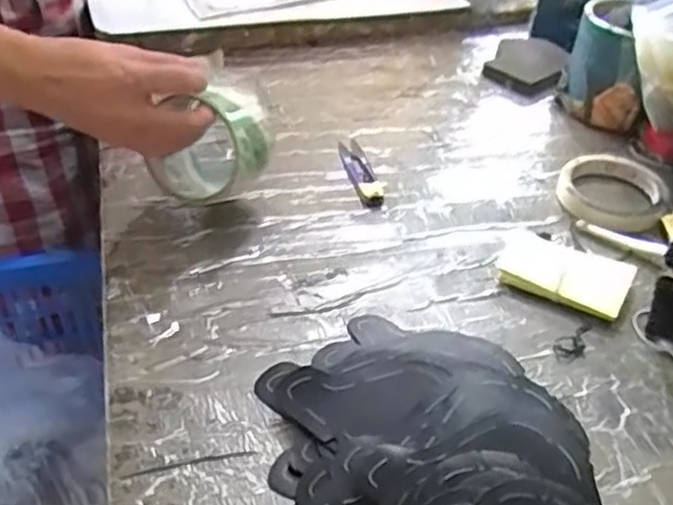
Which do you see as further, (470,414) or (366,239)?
(366,239)

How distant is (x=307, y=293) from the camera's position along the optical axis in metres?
0.515

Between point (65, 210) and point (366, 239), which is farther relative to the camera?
point (65, 210)

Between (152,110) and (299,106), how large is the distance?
10.40 inches

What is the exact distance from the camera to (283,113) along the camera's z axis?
27.75 inches

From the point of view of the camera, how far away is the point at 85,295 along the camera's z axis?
0.817 metres

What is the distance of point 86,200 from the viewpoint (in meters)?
0.872

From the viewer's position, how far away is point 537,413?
0.383 meters

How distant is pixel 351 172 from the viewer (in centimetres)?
62.9

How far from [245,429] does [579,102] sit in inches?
19.33

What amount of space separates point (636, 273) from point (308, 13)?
18.98 inches

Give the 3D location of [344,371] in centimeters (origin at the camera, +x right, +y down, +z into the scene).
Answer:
(0.5, 7.5, 44.4)

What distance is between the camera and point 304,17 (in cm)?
81.4

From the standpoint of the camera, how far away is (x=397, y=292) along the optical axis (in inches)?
20.53

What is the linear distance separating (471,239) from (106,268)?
0.283m

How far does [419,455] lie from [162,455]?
0.486 feet

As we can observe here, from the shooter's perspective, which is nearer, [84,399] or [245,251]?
[245,251]

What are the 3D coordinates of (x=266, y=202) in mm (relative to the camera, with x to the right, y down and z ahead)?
(-58, -41, 586)

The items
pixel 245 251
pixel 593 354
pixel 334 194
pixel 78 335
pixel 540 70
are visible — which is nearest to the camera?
pixel 593 354

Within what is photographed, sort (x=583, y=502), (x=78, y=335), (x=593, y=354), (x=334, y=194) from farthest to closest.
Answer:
(x=78, y=335), (x=334, y=194), (x=593, y=354), (x=583, y=502)

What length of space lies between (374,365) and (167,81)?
0.235 metres

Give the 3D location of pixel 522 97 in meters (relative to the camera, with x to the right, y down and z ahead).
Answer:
(0.198, -0.166, 0.752)

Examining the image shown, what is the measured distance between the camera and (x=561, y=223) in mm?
592
